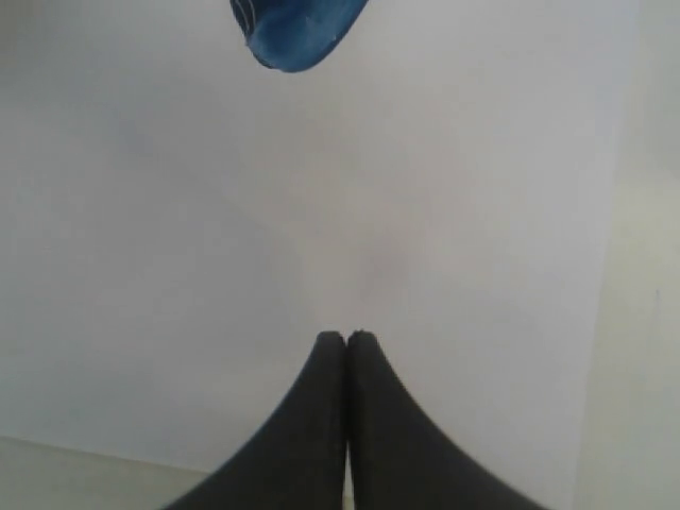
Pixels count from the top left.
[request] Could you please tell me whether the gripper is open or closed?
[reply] The gripper appears closed, with its two dark fingertips together.
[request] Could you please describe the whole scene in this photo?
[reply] The view shows a large, plain white sheet-like surface lying over a pale beige background that is visible along the right and bottom edges. A glossy blue object with a rounded end is partly in view at the top, and the dark fingers of the gripper rise from the bottom edge.
[request] Check: the spot at pixel x=109, y=479 nearer than 19 cm to camera?
[reply] yes
[request] Let me check the distance from the paper at x=457, y=213 to the spot at pixel x=109, y=479.
[reply] approximately 11.6 cm
[request] Is the gap between the camera and the paper at x=457, y=213 smaller than 40 cm?
[reply] yes
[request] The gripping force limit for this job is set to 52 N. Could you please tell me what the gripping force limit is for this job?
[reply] The gripping force limit is 52 N.
